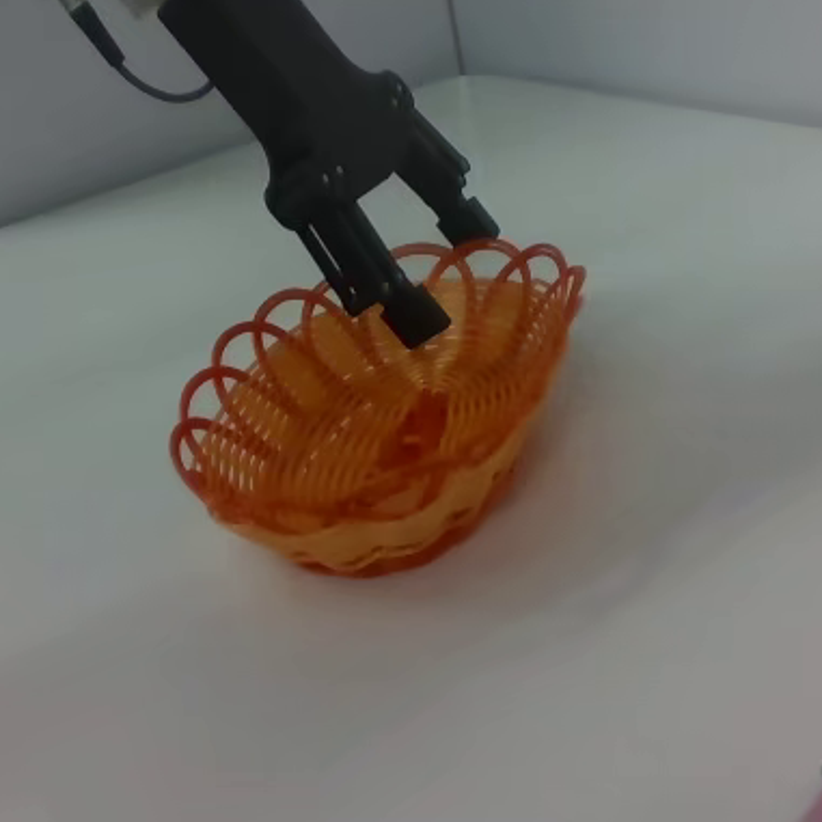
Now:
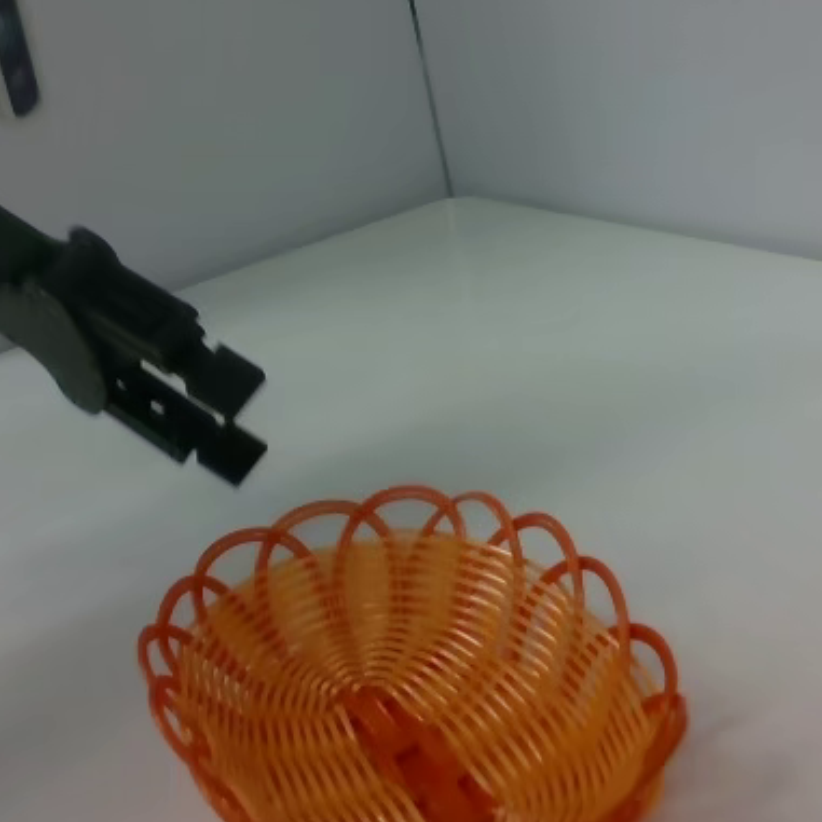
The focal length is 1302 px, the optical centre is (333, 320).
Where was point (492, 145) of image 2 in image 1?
[507, 21]
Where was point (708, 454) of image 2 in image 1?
[725, 316]
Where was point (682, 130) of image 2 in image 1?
[705, 1]
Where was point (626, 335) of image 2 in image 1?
[642, 206]
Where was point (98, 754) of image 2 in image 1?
[111, 593]
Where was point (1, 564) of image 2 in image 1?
[10, 421]
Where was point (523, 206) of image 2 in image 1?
[537, 84]
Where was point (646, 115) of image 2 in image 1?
out of view
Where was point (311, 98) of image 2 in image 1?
out of view
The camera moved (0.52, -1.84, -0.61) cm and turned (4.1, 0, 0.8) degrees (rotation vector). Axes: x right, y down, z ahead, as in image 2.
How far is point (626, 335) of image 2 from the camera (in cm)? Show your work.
Match in image 1: (642, 206)
Lens distortion: small
Corrected for the turn = (642, 206) rotated by (-4.1, 0, -0.8) degrees = (640, 295)
Disparity in y = 295 − 335 = -40 px
Pixels from centre = 295 − 320 = -25 px
Depth = (focal length × move down − pixels from centre × move ahead) ÷ disparity = (1302 × (-1.84) − (-25) × (-0.61)) ÷ (-40) = (-2395.68 − 15.25) ÷ (-40) = -2410.93 ÷ (-40) = 60.3 cm
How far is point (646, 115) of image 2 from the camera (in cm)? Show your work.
Match in image 1: out of view, so can't triangulate
Depth ≈ 73.5 cm
